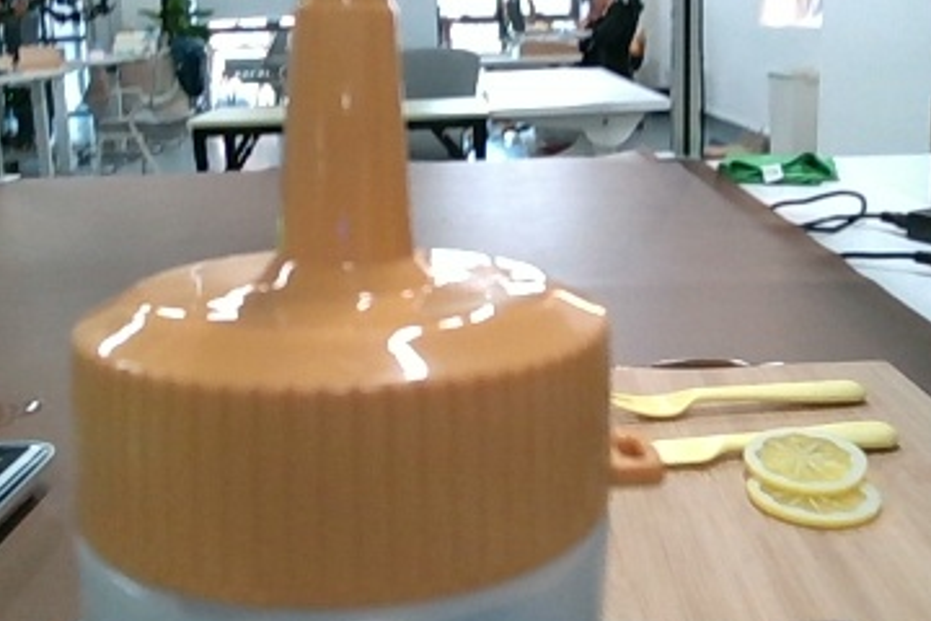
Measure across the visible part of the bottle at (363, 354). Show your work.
Physical size ≈ 4.7 cm
Opposite edges: (73, 354), (609, 354)
Size in pixels = 609 − 73 = 536 px
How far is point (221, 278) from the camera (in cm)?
9.9
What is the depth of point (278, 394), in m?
0.077
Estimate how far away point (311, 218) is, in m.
0.095
